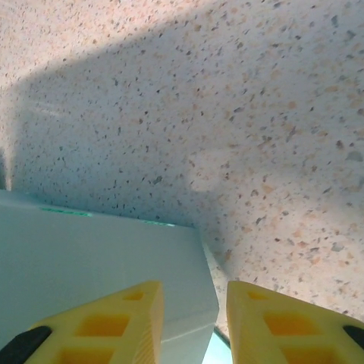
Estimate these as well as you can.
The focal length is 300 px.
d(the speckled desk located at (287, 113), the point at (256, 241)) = 58 mm
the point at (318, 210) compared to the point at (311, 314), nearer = the point at (311, 314)
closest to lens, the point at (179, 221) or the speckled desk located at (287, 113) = the speckled desk located at (287, 113)
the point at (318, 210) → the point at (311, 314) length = 60 mm
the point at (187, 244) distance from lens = 144 mm
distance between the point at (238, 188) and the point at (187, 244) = 37 mm
